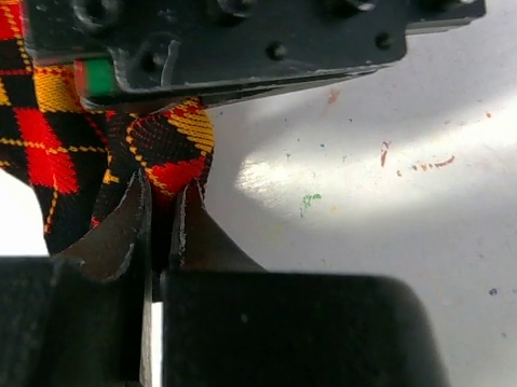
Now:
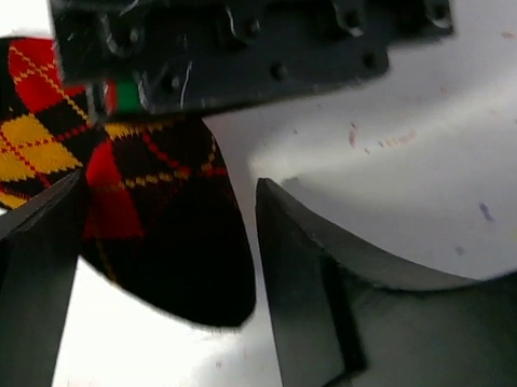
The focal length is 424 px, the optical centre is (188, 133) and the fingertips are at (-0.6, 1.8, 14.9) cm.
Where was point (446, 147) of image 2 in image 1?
[488, 175]
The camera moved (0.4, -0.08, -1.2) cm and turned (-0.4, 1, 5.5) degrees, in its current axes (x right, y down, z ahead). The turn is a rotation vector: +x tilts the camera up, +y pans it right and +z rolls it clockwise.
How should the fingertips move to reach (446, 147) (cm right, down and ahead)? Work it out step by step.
Same point in image 1: (488, 175)
Lens distortion: small
Without the rotation = (488, 175) rotated by (0.4, -1, -5.5) degrees = (479, 143)
Parallax in x = 479 - 446 = 33 px
Pixels from centre = 479 - 188 = 291 px
Depth = (focal length · move right - pixels from centre · move ahead) / parallax = (424 · 0.4 - 291 · (-1.2)) / 33 = (169.6 - (-349.2)) / 33 = 518.8 / 33 = 15.7 cm
Right of the camera = (x - centre x) · depth / focal length = (446 - 188) · 15.7 / 424 = 9.6 cm
Down from the camera = (y - centre y) · depth / focal length = (147 - 133) · 15.7 / 424 = 0.5 cm
From the fingertips = (right, down, depth) - fingertips = (9.6, 0.5, 15.7) - (-0.6, 1.8, 14.9) = (10.2, -1.3, 0.8) cm
Between the fingers? no
